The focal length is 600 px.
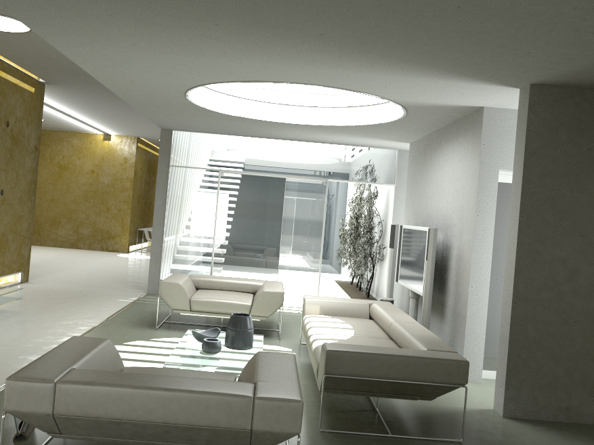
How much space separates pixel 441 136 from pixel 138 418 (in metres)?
5.49

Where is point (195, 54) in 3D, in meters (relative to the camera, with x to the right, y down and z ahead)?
(-0.82, -1.35, 4.77)

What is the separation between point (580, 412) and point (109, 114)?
10746mm

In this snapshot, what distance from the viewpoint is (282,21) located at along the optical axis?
3.78 meters

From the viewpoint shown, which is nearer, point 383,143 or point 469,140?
point 469,140

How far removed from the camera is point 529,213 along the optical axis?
4.90 metres

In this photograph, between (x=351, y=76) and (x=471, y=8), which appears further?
(x=351, y=76)

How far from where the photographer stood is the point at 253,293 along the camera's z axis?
7.86 m

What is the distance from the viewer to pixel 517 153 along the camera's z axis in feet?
16.5

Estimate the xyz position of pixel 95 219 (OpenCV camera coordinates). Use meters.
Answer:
(-5.66, -0.08, 16.76)

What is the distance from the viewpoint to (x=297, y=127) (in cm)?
837

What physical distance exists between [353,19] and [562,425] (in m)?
3.56

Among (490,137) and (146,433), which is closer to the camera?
(146,433)

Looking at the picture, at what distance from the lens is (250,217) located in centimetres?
977

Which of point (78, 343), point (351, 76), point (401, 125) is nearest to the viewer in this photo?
point (78, 343)

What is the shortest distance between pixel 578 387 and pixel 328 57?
3308 millimetres

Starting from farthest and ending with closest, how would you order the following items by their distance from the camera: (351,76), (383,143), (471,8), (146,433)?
(383,143)
(351,76)
(471,8)
(146,433)

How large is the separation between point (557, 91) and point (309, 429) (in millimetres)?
3280

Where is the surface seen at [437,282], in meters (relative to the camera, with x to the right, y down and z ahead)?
(1.63, 0.69, 7.05)

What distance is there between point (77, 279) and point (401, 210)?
584 centimetres

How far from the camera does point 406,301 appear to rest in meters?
8.46

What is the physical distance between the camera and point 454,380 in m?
4.24

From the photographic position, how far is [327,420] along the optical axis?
4454mm
